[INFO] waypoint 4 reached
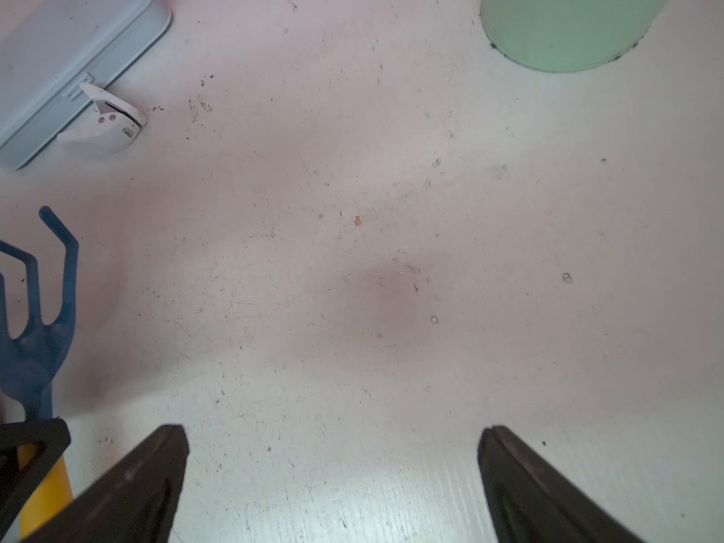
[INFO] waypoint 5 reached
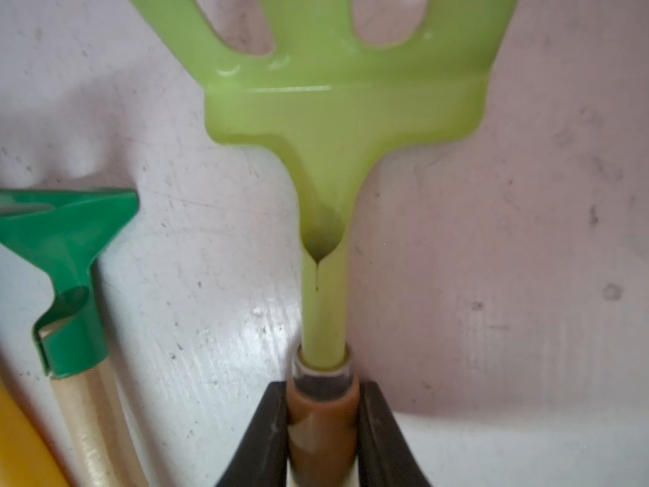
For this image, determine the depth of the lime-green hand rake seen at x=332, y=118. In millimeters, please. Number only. 70
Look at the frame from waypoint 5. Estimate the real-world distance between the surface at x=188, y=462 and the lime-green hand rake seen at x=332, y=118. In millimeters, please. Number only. 149
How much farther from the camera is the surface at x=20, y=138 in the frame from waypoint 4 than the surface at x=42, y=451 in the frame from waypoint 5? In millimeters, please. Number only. 100
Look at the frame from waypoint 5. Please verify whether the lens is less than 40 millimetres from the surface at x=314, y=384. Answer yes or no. no
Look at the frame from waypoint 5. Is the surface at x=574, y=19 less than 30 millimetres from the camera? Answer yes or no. no
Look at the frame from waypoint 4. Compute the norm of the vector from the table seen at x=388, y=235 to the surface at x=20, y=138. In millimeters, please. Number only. 323
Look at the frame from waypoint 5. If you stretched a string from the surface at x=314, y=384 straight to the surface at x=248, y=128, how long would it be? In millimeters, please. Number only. 69
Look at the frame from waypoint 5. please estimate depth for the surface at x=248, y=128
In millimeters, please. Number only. 73
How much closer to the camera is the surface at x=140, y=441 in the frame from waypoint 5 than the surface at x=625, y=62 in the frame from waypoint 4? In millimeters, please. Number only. 84
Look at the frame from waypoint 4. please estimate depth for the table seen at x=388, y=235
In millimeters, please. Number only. 204
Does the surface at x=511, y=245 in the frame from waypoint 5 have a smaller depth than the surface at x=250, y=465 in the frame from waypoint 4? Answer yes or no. yes
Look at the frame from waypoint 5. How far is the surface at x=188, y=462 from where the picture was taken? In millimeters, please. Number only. 125
